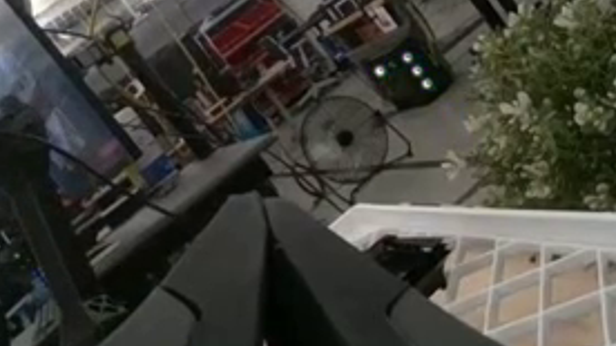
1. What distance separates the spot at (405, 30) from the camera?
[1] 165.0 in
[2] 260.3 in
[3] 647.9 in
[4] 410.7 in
1
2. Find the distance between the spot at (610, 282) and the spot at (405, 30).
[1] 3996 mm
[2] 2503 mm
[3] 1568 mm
1
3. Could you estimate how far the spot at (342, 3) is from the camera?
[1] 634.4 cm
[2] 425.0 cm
2
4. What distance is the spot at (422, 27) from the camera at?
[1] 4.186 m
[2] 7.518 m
1
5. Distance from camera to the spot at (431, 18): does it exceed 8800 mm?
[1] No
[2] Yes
1
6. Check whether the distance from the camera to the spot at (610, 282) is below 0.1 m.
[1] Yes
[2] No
2
